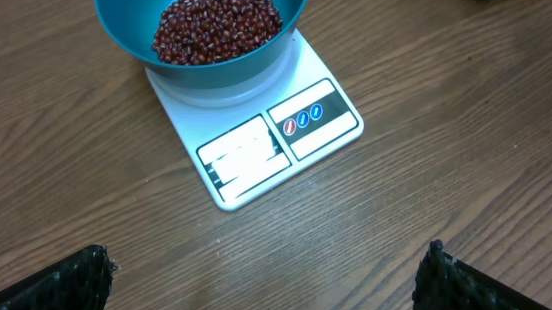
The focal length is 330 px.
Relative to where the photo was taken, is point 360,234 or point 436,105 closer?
point 360,234

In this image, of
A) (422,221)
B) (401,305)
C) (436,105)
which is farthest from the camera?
(436,105)

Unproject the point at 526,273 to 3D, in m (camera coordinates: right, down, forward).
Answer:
(0.206, 0.098, 0.271)

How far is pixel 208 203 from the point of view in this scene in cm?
29.1

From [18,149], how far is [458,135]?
0.426 meters

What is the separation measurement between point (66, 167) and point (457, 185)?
364 mm

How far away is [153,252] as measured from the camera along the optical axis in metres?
0.278

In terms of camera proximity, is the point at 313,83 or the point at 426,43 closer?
the point at 313,83

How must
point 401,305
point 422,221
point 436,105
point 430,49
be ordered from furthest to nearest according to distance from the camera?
1. point 430,49
2. point 436,105
3. point 422,221
4. point 401,305

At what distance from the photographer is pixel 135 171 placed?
302 mm

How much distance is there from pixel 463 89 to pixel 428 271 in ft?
0.956

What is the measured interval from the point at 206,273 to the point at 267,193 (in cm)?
8.5

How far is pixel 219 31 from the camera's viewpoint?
0.287 metres

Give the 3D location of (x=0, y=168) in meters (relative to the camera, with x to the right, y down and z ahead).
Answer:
(-0.265, 0.013, 0.304)

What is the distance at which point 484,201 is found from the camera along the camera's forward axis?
0.951 feet

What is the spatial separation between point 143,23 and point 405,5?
0.279 meters

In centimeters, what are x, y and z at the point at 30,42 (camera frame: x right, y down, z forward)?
(-27.5, -12.6, 35.2)

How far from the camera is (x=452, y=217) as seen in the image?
28.6cm

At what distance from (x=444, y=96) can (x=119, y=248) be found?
0.337m

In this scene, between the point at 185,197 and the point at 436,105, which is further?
the point at 436,105

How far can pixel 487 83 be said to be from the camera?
0.327 m

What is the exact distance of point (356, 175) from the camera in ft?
0.980

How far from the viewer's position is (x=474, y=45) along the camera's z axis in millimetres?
343
